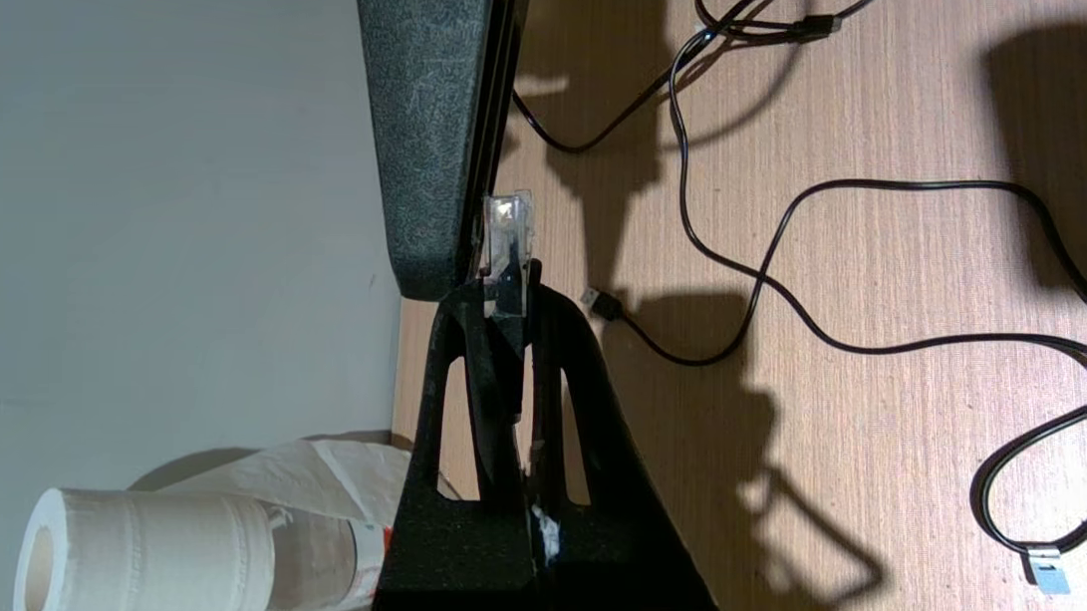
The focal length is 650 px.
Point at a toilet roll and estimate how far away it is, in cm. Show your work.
Position in the image: (145, 563)
Endpoints: (16, 576), (272, 576)
Apparent size = 272 - 16 = 256 px
Actual size ≈ 12.5 cm
Depth = focal length × actual size / apparent size = 650 × 12.5 / 256 = 31.7 cm
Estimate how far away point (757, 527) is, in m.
0.350
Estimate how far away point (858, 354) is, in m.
0.325
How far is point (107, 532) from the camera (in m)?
0.310
